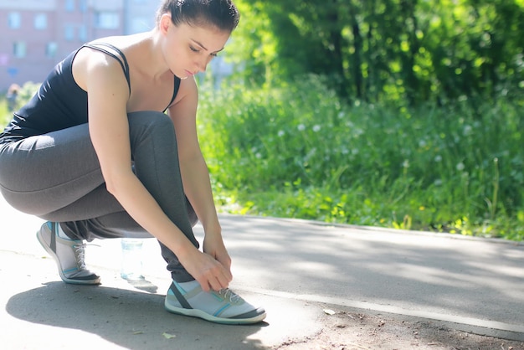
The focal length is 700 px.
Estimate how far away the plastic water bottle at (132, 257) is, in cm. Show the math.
Edges: (131, 238), (132, 281)
Actual size ≈ 17.7 cm
Size in pixels = √((132 − 131)² + (281 − 238)²) = 43 px
Depth = focal length × actual size ÷ size in pixels = 700 × 17.7 ÷ 43 = 288.1 cm
